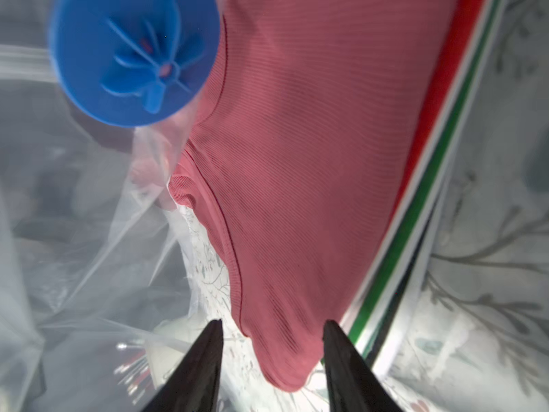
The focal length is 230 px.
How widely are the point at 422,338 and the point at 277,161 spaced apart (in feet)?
0.336

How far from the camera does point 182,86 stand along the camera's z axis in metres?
0.085

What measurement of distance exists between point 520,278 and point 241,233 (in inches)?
5.15

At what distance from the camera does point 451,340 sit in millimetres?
95

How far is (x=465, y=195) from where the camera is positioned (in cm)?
8.1

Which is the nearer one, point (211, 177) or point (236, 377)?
point (211, 177)

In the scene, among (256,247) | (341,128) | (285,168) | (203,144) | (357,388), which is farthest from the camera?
(203,144)

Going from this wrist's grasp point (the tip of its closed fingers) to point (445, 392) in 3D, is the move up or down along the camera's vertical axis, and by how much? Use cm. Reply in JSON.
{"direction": "down", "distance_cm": 2.7}

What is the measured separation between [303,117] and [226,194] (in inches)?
3.50

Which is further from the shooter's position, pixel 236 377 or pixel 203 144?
pixel 236 377

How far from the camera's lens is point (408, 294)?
0.330 ft

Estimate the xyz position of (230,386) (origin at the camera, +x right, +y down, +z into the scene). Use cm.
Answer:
(-8.3, 31.3, 43.5)

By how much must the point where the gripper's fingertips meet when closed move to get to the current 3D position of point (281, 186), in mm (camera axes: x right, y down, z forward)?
(3, -59, 23)

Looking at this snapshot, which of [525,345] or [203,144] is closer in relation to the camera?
[525,345]

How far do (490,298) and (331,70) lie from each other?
3.70 inches

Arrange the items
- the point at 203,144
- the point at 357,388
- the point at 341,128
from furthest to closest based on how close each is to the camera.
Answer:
1. the point at 203,144
2. the point at 341,128
3. the point at 357,388

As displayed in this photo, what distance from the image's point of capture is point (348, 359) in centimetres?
7.1

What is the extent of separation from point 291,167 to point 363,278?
5.5 centimetres

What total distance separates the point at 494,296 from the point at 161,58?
5.33 inches

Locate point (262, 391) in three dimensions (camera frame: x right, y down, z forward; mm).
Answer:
(-15, 217, 294)

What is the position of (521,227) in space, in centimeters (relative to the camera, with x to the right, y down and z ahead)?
(7.7, 0.6, 7.1)

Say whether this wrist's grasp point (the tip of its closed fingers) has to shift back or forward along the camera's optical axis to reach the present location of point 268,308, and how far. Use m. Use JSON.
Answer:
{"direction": "forward", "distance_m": 0.037}

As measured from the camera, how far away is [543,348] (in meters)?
0.074

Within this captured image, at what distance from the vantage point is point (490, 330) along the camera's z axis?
8.4 cm

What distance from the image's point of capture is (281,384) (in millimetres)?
126

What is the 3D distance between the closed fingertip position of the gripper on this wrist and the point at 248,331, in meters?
0.059

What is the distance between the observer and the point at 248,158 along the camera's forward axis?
139 mm
